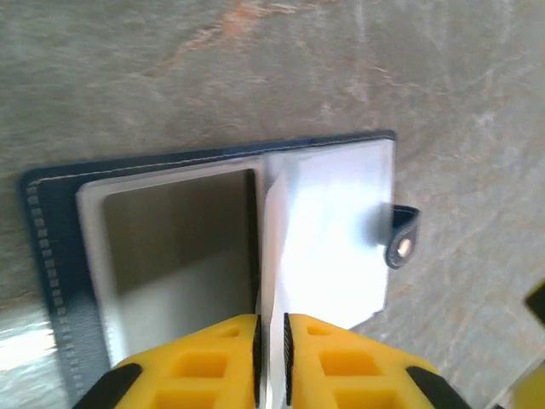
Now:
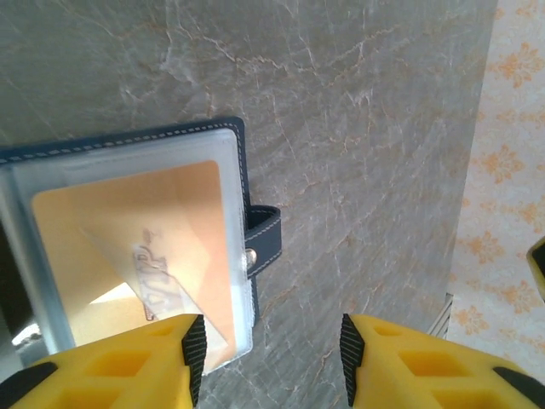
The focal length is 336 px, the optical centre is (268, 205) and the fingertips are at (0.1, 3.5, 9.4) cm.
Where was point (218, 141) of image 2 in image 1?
[382, 148]
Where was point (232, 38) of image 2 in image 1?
[394, 68]
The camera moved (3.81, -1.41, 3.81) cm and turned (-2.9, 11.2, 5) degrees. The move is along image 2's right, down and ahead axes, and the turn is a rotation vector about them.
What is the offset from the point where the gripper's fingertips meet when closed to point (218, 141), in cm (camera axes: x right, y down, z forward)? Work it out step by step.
In image 1: (382, 148)
Lens distortion: small
Corrected for the turn = (382, 148) rotated by (2.9, -11.2, -5) degrees = (307, 127)
Shift in x = 307 - 218 = 89 px
Pixels from centre = 307 - 268 = 39 px
Depth = (focal length · move right - pixels from centre · move ahead) / shift = (336 · 3.81 - 39 · 3.81) / 89 = (1280.16 - 148.59) / 89 = 1131.57 / 89 = 12.7 cm
Right of the camera = (x - centre x) · depth / focal length = (218 - 268) · 12.7 / 336 = -1.9 cm
Down from the camera = (y - centre y) · depth / focal length = (141 - 205) · 12.7 / 336 = -2.4 cm
From the fingertips = (right, down, depth) - fingertips = (-1.9, -2.4, 12.7) - (0.1, 3.5, 9.4) = (-2.0, -5.9, 3.3) cm
Between the fingers? no
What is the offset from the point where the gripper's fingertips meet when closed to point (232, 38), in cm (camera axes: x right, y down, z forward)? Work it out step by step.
In image 1: (394, 68)
Lens distortion: small
Corrected for the turn = (394, 68) rotated by (2.9, -11.2, -5) degrees = (313, 48)
Shift in x = 313 - 232 = 81 px
Pixels from centre = 313 - 268 = 45 px
Depth = (focal length · move right - pixels from centre · move ahead) / shift = (336 · 3.81 - 45 · 3.81) / 81 = (1280.16 - 171.45) / 81 = 1108.71 / 81 = 13.7 cm
Right of the camera = (x - centre x) · depth / focal length = (232 - 268) · 13.7 / 336 = -1.5 cm
Down from the camera = (y - centre y) · depth / focal length = (38 - 205) · 13.7 / 336 = -6.8 cm
From the fingertips = (right, down, depth) - fingertips = (-1.5, -6.8, 13.7) - (0.1, 3.5, 9.4) = (-1.6, -10.3, 4.3) cm
Between the fingers? no
